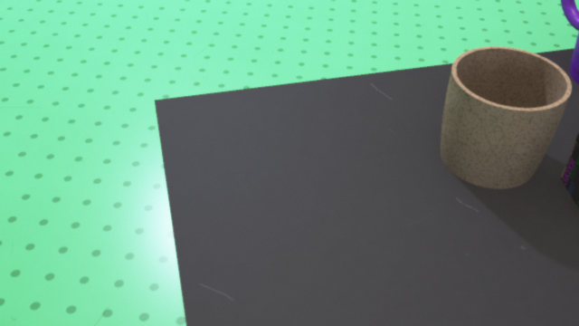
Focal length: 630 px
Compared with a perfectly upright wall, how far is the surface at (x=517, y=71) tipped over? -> 1 degree
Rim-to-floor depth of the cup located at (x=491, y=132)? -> 5.2 cm
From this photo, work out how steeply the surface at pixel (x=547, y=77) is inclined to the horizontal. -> 90 degrees
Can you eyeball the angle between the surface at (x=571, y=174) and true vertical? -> 0 degrees
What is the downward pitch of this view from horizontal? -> 41 degrees
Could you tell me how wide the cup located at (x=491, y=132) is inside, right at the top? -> 6.0 cm
